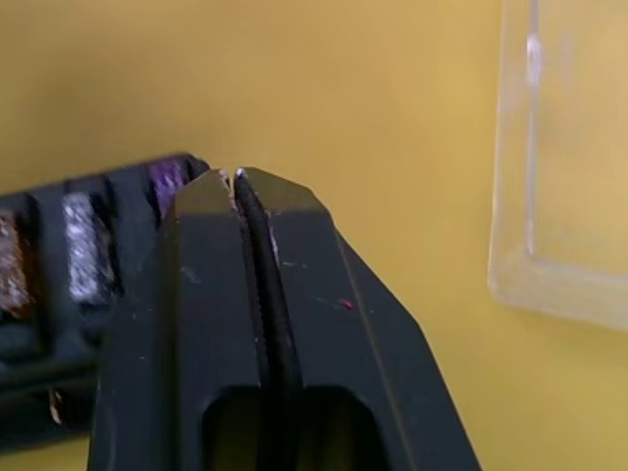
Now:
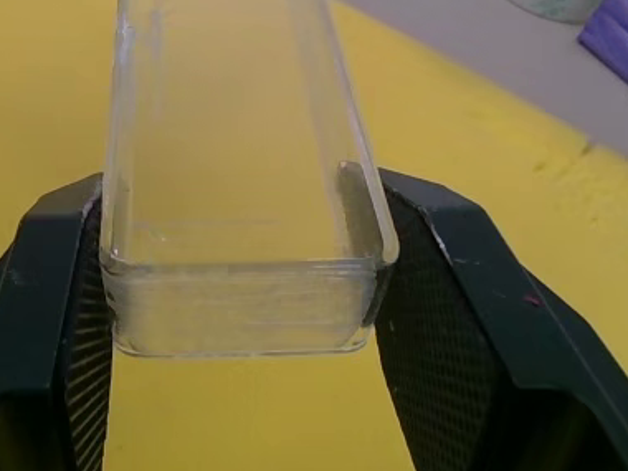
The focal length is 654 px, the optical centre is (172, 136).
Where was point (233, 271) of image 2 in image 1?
moved
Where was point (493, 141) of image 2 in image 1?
out of view
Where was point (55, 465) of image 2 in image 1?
on the gripper
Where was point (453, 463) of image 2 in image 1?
on the gripper
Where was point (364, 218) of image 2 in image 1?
on the gripper
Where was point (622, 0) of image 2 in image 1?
out of view
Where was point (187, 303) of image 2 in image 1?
moved
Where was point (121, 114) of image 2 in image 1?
moved
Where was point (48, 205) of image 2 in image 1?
on the gripper
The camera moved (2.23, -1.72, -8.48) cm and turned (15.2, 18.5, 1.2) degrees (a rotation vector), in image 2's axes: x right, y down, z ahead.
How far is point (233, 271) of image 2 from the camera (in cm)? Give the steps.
In image 1: it moved, so can't triangulate
Estimated depth ~ 7.4 cm
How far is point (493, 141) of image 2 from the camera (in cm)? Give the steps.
In image 1: out of view, so can't triangulate
Estimated depth ~ 32.9 cm
